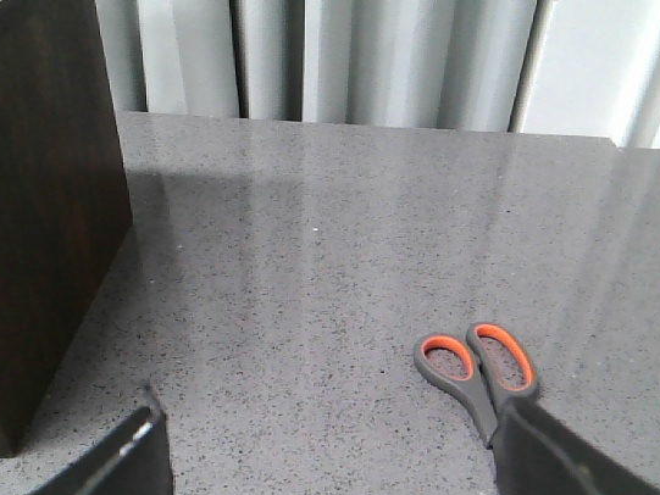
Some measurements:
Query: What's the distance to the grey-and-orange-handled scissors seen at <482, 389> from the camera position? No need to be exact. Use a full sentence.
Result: The grey-and-orange-handled scissors seen at <482, 389> appear at a camera distance of 38 centimeters.
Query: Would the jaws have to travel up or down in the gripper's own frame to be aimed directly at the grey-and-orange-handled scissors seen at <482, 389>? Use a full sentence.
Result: For pointing at the grey-and-orange-handled scissors seen at <482, 389>, the required vertical shift in the gripper frame is down.
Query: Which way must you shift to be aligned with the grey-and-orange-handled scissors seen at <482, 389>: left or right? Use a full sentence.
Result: To reach the grey-and-orange-handled scissors seen at <482, 389>, the hand has to go right.
